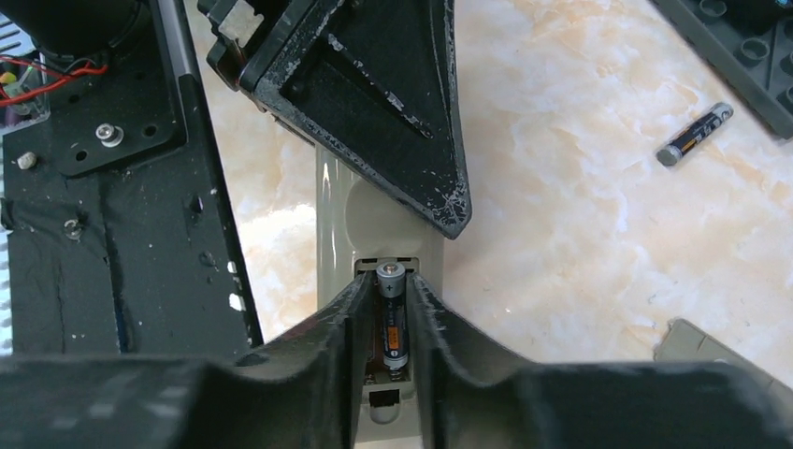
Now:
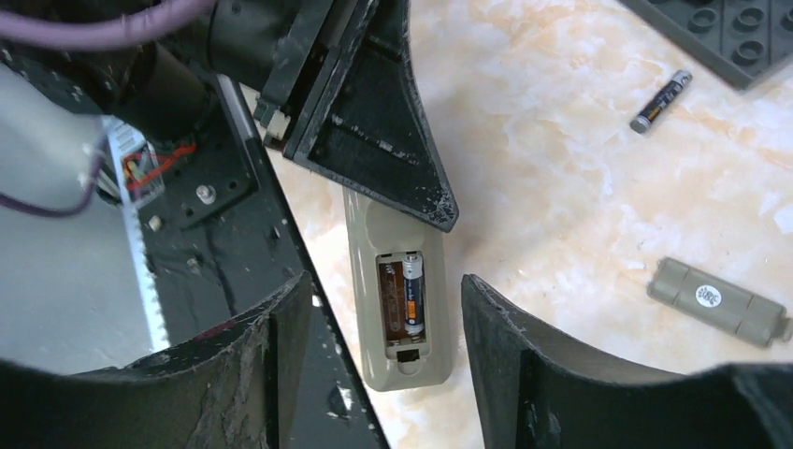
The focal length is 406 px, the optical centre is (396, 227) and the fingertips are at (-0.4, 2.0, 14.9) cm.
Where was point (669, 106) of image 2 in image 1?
[702, 141]
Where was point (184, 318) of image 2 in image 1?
[43, 298]
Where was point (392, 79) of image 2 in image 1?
[418, 7]
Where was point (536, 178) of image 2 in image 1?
[540, 195]
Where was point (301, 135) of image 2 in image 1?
[275, 53]
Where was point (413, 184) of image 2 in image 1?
[421, 165]
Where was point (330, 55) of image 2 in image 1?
out of view
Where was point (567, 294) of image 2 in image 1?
[559, 344]
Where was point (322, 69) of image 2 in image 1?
out of view
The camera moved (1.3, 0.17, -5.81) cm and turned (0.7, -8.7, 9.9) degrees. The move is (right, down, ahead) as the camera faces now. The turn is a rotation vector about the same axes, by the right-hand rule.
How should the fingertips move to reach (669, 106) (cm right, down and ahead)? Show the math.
In image 1: (702, 141)
Lens distortion: small
Corrected for the turn = (702, 141) rotated by (-0.7, 8.7, -9.9) degrees = (787, 71)
Shift in x = 787 - 669 = 118 px
Pixels from centre = 787 - 396 = 391 px
Depth = (focal length * move right - pixels from centre * move ahead) / shift = (406 * 1.3 - 391 * (-5.81)) / 118 = (527.8 - (-2271.71)) / 118 = 2799.51 / 118 = 23.7 cm
Right of the camera ≈ 16.2 cm
Down from the camera ≈ -7.2 cm
From the fingertips = (right, down, depth) - fingertips = (16.2, -7.2, 23.7) - (-0.4, 2.0, 14.9) = (16.6, -9.2, 8.8) cm
Between the fingers? no
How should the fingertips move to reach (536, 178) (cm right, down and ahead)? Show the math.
In image 1: (540, 195)
Lens distortion: small
Corrected for the turn = (540, 195) rotated by (-0.7, 8.7, -9.9) degrees = (605, 167)
Shift in x = 605 - 536 = 69 px
Pixels from centre = 605 - 396 = 209 px
Depth = (focal length * move right - pixels from centre * move ahead) / shift = (406 * 1.3 - 209 * (-5.81)) / 69 = (527.8 - (-1214.29)) / 69 = 1742.09 / 69 = 25.2 cm
Right of the camera = (x - centre x) * depth / focal length = (536 - 396) * 25.2 / 406 = 8.7 cm
Down from the camera = (y - centre y) * depth / focal length = (178 - 227) * 25.2 / 406 = -3.0 cm
From the fingertips = (right, down, depth) - fingertips = (8.7, -3.0, 25.2) - (-0.4, 2.0, 14.9) = (9.1, -5.0, 10.3) cm
Between the fingers? no
